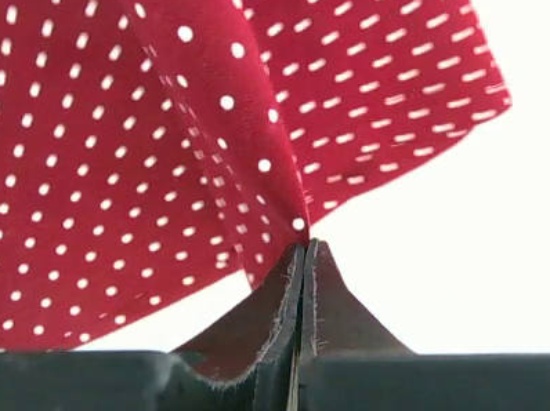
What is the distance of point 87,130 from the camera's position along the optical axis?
216 millimetres

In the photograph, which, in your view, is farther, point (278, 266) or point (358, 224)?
point (358, 224)

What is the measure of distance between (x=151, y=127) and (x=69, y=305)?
0.287ft

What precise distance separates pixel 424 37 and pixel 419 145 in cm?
4.6

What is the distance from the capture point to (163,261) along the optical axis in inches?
9.46

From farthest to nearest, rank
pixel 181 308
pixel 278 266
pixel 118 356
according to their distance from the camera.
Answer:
pixel 181 308, pixel 278 266, pixel 118 356

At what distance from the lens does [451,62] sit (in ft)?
0.709

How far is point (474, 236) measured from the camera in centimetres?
27.8

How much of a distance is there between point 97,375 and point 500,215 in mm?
275

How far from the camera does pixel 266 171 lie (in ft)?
0.620

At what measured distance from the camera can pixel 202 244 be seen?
0.781 ft

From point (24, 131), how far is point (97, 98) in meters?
0.031

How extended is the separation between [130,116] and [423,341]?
18.8cm

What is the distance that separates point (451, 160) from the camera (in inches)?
10.35

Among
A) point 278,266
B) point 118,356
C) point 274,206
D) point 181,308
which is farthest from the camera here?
point 181,308

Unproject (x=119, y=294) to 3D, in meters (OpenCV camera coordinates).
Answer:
(-0.066, 0.038, 0.244)

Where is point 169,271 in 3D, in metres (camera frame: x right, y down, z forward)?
(-0.045, 0.028, 0.242)

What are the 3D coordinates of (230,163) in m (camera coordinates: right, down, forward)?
(-0.015, -0.015, 0.194)

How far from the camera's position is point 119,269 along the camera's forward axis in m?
0.241

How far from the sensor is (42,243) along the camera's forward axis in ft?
0.771

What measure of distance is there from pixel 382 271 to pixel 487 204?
0.213 feet

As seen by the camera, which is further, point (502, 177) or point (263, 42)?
point (502, 177)
